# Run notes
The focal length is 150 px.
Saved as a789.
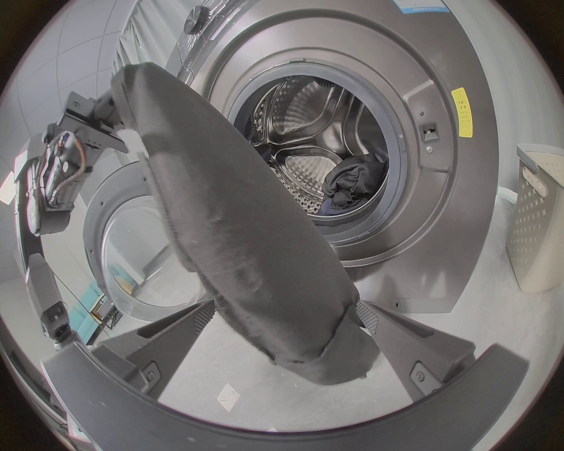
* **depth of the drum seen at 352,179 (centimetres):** 31.8
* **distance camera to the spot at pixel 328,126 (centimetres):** 39.7
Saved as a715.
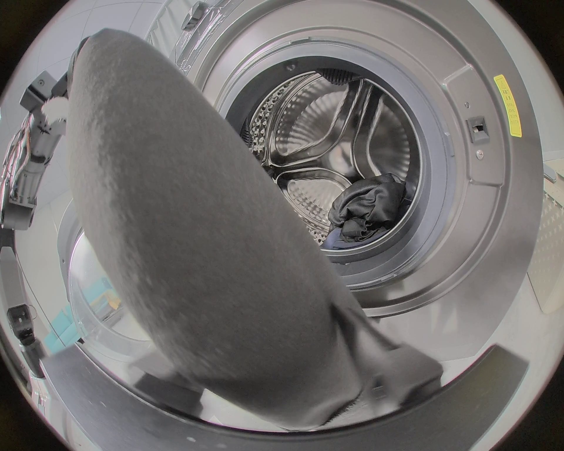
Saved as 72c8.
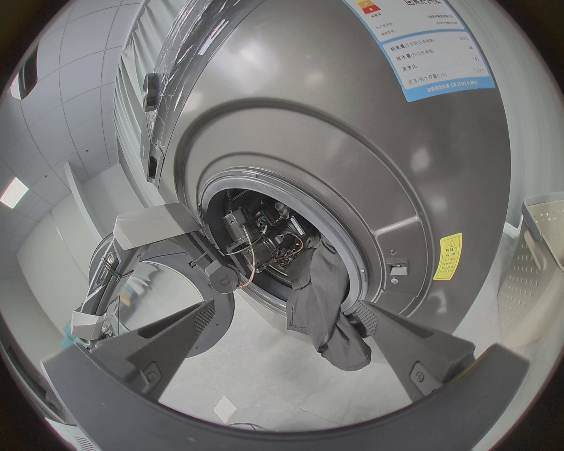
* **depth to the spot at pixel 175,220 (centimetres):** 22.3
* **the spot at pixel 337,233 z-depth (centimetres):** 14.1
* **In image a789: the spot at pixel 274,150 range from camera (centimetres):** 55.3
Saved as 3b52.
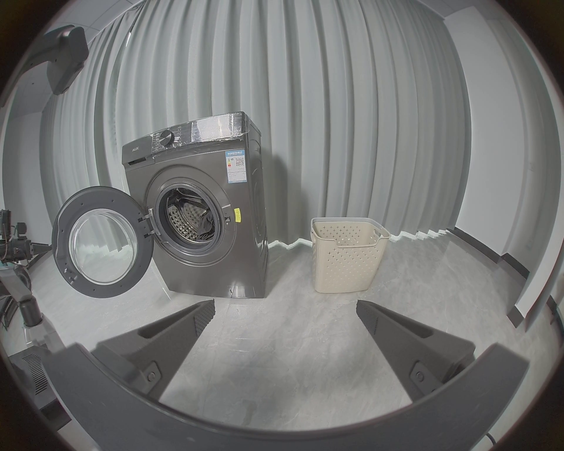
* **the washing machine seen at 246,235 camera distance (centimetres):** 59.5
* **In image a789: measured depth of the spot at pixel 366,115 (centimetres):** 33.8
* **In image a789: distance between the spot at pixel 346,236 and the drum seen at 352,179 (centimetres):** 13.4
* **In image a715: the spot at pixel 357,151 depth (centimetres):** 34.3
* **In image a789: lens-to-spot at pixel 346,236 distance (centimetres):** 28.3
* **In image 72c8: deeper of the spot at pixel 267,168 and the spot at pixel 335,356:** spot at pixel 335,356
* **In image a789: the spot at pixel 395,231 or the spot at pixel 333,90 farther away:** spot at pixel 333,90
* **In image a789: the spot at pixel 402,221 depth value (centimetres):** 20.0
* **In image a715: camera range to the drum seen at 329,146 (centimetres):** 37.8
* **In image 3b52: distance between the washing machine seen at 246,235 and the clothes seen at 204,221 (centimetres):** 27.8
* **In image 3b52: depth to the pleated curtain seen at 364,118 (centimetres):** 86.0
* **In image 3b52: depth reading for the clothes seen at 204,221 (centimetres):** 71.2
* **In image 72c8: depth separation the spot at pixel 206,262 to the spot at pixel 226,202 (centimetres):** 5.2
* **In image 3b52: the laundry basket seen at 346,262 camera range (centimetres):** 68.1
